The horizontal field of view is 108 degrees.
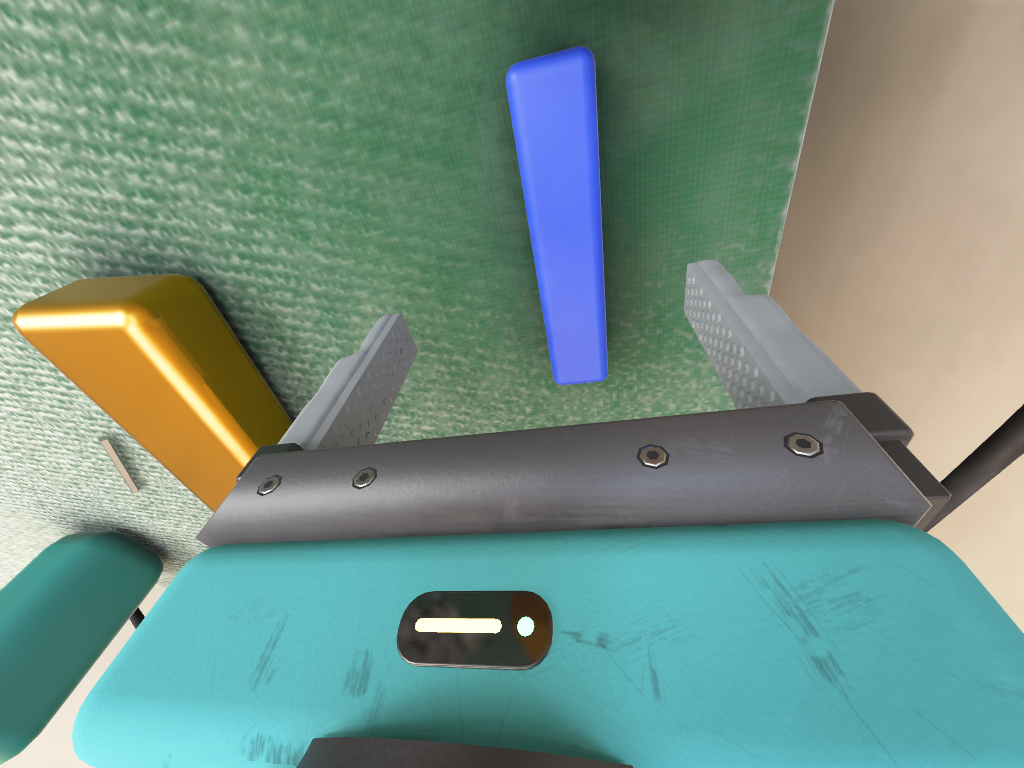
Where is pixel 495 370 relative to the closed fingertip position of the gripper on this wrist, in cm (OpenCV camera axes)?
(-2.1, 2.0, 9.2)

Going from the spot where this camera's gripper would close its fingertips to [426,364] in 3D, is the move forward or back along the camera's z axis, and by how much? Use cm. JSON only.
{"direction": "forward", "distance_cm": 9.3}

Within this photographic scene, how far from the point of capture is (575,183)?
0.141 metres

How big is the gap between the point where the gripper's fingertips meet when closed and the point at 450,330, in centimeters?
8.8

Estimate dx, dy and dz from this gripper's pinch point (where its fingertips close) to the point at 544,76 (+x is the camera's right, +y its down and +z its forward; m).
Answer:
(0.000, -0.072, -0.028)

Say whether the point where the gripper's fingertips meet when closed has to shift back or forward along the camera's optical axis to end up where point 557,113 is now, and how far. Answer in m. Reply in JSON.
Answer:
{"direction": "back", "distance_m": 0.022}

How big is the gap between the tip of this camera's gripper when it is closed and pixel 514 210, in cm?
6.1

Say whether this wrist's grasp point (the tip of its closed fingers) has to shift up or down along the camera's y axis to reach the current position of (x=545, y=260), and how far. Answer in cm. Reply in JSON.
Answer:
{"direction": "up", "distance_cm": 2.4}

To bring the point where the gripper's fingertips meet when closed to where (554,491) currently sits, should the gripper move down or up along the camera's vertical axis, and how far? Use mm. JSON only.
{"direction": "down", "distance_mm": 45}

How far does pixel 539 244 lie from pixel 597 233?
2.4 centimetres

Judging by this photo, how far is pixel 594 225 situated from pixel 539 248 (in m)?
0.024

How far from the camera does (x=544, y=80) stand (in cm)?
12.3

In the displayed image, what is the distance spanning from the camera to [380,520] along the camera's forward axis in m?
0.060

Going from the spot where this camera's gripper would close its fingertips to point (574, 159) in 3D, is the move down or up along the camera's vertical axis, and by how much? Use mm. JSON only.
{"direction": "up", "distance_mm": 53}

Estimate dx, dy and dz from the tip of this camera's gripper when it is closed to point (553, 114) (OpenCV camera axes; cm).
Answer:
(0.4, -6.4, -2.1)

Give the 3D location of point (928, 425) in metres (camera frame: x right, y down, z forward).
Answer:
(0.512, 0.051, 0.458)

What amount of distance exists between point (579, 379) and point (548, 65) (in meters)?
0.132

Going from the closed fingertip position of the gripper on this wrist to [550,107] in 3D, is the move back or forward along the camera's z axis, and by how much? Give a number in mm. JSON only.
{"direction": "back", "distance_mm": 23}

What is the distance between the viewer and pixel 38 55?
154mm

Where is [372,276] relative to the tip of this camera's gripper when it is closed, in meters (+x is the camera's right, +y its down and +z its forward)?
(-0.087, -0.030, 0.056)
